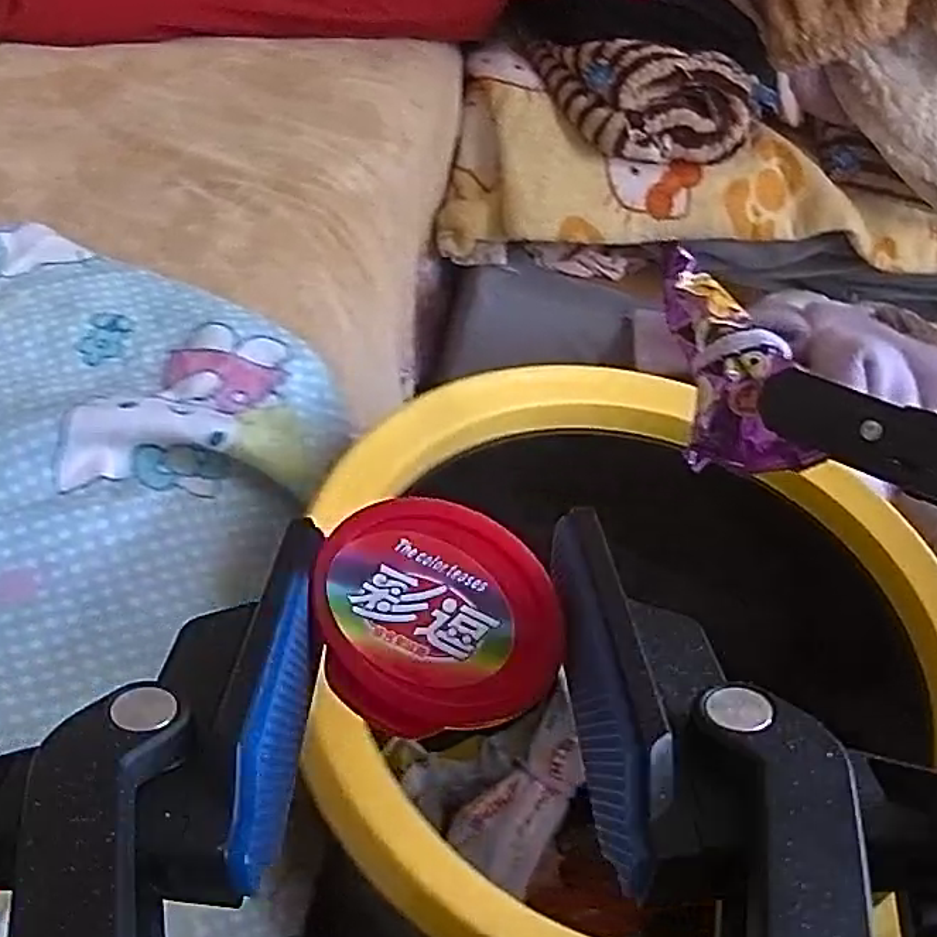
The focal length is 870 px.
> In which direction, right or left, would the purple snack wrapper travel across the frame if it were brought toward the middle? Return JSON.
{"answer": "left"}
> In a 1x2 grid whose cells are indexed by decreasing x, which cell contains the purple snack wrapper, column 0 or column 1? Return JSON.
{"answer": "column 0"}
